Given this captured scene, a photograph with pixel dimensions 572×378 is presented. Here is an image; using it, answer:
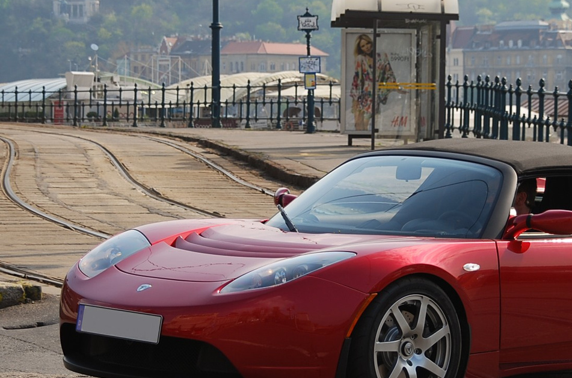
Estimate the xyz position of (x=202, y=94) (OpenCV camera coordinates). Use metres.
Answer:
(-5.43, -6.13, 77.97)

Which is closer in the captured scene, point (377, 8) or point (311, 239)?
point (311, 239)

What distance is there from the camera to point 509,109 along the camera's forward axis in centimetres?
1908

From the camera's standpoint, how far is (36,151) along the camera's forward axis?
1986 cm

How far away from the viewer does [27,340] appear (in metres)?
6.52

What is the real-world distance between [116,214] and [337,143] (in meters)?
10.3

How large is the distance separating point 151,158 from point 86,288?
1426 centimetres

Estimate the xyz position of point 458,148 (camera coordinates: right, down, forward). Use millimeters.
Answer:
(833, -195, 5731)

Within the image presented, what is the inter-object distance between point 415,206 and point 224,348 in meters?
1.26

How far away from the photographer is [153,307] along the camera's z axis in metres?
4.71

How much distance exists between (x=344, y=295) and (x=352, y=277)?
0.28 ft

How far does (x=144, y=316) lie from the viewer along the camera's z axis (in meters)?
4.71

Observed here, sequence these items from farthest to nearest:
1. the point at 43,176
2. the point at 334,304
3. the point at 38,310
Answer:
the point at 43,176 > the point at 38,310 > the point at 334,304

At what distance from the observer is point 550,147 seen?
19.2 feet

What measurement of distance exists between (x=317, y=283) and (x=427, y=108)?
50.5 ft

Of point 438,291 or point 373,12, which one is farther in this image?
point 373,12

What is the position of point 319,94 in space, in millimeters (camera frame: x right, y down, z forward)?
(2066, -5823, 73279)

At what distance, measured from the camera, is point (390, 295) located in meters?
4.69

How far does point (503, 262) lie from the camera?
5.08 metres

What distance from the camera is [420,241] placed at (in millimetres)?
4995

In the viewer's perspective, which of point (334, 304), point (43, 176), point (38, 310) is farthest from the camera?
point (43, 176)

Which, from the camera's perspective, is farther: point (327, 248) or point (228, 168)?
point (228, 168)

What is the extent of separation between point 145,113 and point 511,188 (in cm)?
5618
